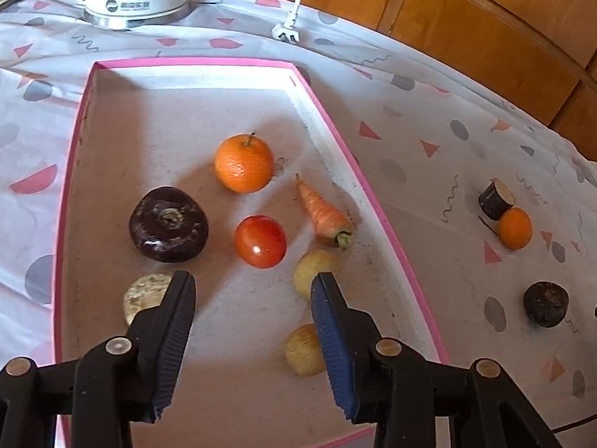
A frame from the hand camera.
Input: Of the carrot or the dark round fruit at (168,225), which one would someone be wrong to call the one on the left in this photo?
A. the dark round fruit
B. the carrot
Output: B.
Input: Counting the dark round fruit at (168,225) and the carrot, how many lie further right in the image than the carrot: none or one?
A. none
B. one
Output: A.
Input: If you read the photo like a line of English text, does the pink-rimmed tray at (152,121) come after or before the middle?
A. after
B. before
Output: B.
